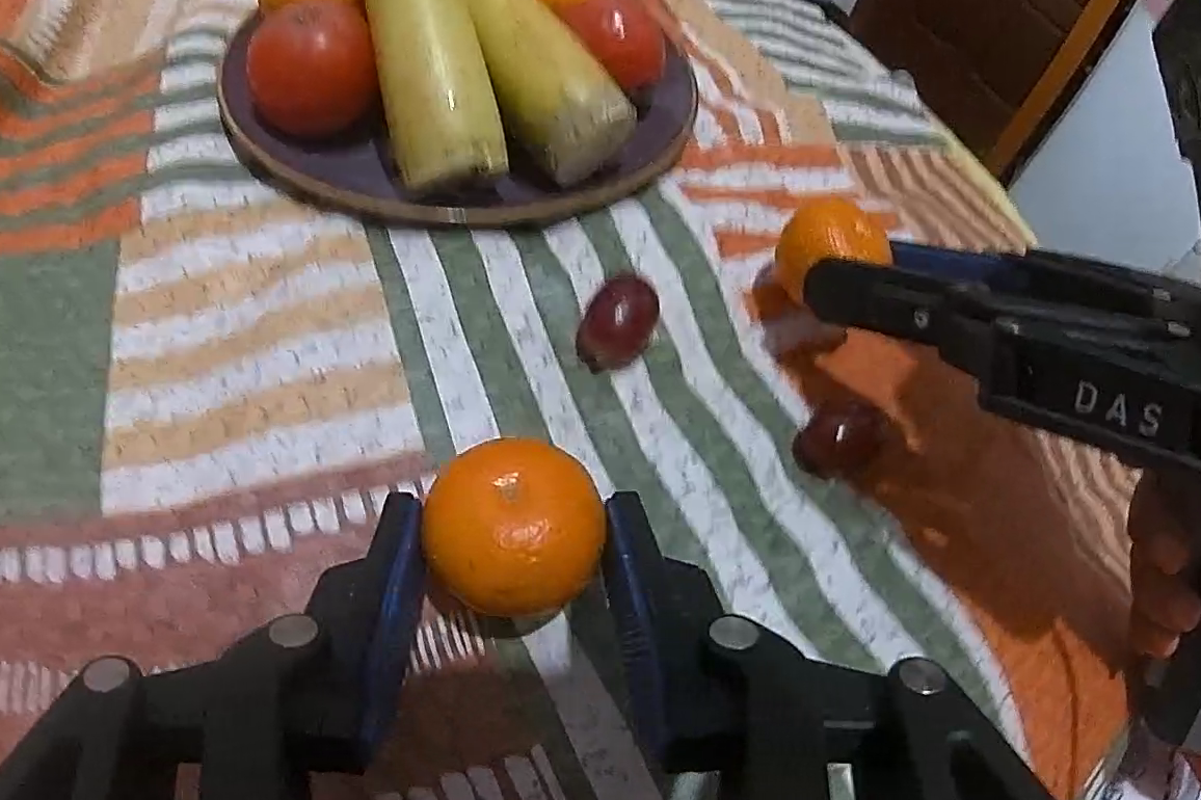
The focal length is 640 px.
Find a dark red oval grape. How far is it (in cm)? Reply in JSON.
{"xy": [616, 328], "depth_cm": 16.8}
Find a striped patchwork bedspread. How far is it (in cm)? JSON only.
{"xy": [33, 389], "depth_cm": 14.1}
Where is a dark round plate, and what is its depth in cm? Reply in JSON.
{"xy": [350, 174], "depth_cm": 19.1}
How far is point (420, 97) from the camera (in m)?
0.176
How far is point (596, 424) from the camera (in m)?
0.164
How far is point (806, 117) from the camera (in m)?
0.264
